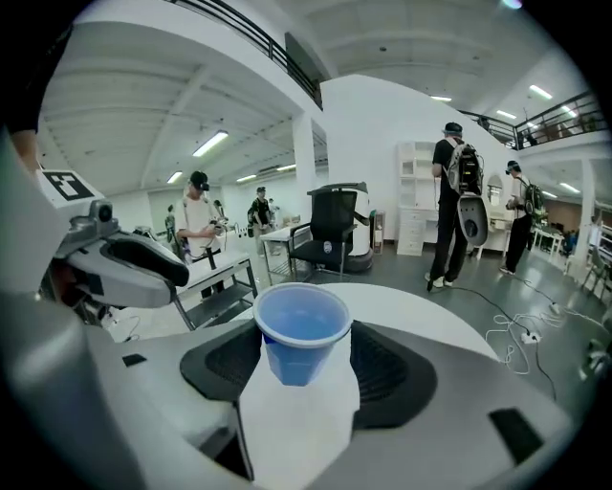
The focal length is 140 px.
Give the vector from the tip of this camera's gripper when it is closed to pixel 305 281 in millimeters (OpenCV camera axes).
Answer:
(-5, 328, 1535)

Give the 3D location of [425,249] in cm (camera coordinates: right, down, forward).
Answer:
(213.3, 0.6, 217.3)

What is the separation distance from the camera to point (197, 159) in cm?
287.0

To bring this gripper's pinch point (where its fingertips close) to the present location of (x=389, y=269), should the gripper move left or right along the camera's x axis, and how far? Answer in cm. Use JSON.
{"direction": "right", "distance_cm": 109.9}

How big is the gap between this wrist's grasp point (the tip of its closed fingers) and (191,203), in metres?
1.484

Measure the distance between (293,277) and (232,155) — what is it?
3.453m

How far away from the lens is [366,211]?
5.124 ft

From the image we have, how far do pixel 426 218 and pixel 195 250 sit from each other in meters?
2.934

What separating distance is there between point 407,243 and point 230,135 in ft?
12.753

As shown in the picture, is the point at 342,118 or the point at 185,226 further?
the point at 342,118

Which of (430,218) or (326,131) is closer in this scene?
(430,218)

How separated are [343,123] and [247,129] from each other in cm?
188.9

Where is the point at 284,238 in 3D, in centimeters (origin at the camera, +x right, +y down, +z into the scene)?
(-27.0, -12.4, 174.8)

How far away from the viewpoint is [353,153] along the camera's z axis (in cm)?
232.6

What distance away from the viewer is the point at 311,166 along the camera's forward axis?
201.5 cm

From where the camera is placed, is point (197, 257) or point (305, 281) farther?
point (305, 281)

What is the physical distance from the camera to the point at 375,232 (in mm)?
2088

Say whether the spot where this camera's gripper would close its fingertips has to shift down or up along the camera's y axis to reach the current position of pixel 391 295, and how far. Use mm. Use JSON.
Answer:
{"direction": "down", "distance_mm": 55}

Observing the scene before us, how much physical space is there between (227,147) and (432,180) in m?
4.328

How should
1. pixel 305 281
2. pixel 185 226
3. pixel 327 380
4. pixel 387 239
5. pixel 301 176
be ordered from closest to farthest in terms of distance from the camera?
pixel 327 380
pixel 185 226
pixel 305 281
pixel 301 176
pixel 387 239

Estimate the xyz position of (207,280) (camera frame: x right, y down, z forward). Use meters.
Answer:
(-0.710, 0.230, 0.911)

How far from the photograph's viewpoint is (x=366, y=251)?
1.669 meters

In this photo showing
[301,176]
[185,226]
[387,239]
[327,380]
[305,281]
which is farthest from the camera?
[387,239]

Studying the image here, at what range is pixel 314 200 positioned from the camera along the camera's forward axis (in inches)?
63.32

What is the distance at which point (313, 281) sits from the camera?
1.639m

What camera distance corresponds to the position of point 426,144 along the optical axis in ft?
5.456

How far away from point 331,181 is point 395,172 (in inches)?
47.29
